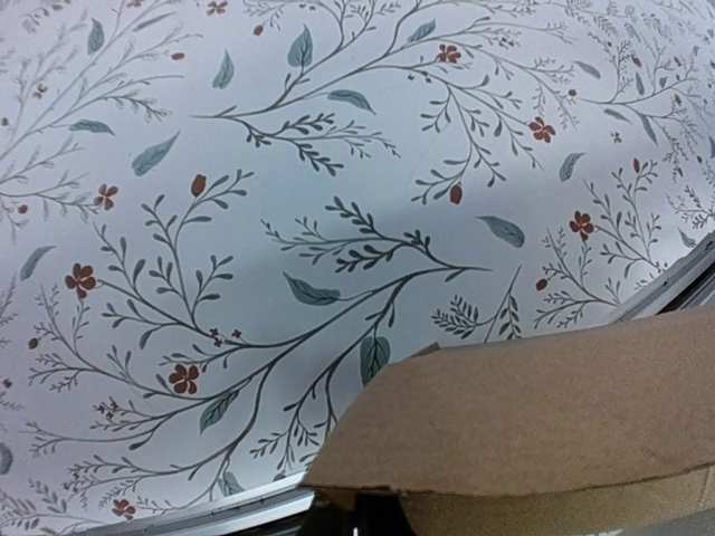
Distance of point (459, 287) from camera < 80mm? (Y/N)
N
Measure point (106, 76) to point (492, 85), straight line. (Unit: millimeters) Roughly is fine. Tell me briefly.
Just about 234mm.
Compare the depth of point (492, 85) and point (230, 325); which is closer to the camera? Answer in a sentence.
That would be point (230, 325).
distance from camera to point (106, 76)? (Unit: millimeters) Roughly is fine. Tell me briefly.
Somewhere near 177mm.
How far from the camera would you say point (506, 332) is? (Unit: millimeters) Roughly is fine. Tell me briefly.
190mm from the camera.
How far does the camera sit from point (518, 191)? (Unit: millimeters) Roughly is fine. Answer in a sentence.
It's about 199mm away.
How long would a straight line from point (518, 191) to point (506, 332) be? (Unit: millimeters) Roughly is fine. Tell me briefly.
Roughly 79mm.
